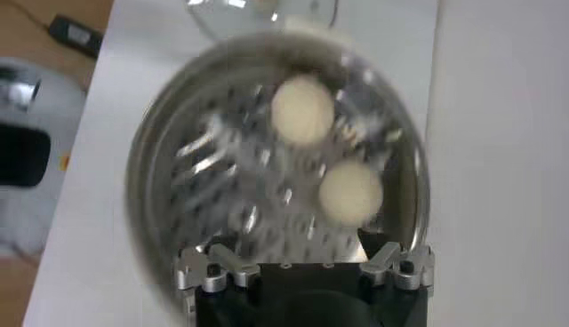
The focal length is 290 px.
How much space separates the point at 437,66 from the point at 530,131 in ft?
0.698

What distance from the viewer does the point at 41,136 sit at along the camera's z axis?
82.3 cm

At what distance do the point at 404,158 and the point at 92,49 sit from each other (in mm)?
1243

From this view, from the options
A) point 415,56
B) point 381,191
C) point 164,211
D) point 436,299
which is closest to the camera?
point 164,211

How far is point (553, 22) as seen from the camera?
506 mm

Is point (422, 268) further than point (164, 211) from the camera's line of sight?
No

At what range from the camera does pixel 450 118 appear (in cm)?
55.5

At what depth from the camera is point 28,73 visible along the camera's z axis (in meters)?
0.844

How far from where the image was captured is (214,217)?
320mm

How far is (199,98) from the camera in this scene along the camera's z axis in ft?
1.049

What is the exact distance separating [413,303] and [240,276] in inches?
3.31

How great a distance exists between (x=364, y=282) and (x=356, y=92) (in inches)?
9.33

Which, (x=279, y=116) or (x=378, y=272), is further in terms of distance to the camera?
(x=279, y=116)

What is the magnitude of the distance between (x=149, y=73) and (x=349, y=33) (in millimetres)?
368

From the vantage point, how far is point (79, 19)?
1.105 m

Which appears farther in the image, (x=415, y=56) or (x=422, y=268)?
(x=415, y=56)

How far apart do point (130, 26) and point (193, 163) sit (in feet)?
0.959

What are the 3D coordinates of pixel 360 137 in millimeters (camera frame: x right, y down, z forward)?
(91, -39, 362)

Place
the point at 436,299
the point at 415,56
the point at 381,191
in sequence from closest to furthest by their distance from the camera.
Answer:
1. the point at 381,191
2. the point at 436,299
3. the point at 415,56

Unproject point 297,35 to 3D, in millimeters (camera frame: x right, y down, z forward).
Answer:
(10, -131, 286)

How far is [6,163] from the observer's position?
2.532ft

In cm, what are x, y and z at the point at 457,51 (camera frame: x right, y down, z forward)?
(33.2, -22.9, 56.5)

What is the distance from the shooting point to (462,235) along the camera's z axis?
1.627ft
